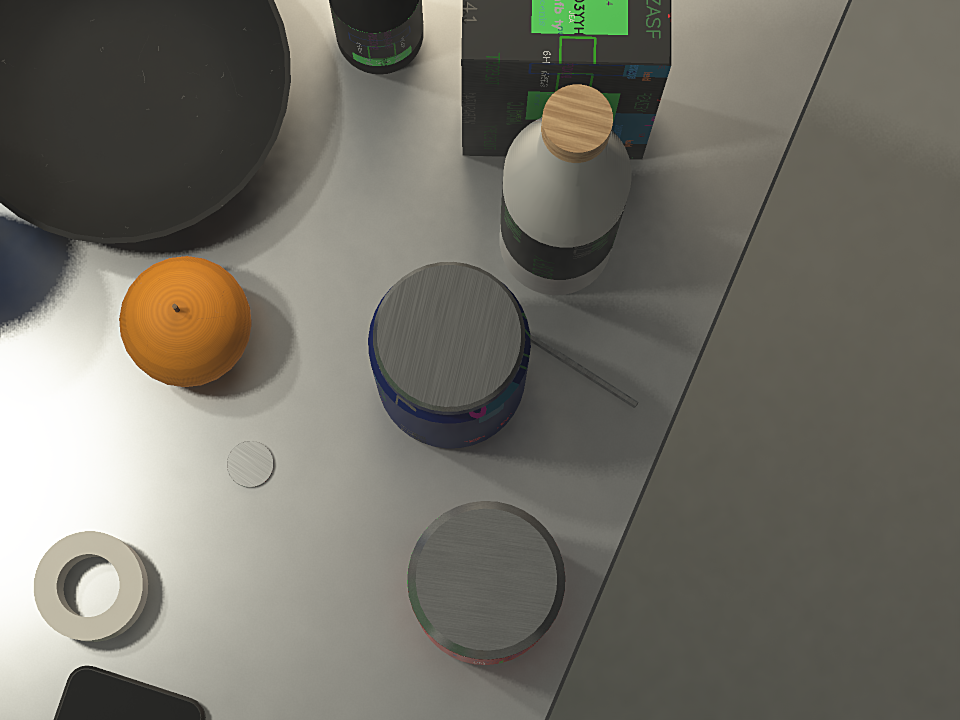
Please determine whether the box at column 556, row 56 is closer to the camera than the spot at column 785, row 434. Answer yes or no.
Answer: Yes
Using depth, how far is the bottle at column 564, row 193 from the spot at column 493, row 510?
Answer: 0.154 metres
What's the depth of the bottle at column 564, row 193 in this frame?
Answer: 0.949 metres
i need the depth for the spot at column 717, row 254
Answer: 1.120 metres
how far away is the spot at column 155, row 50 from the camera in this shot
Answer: 1.133 metres
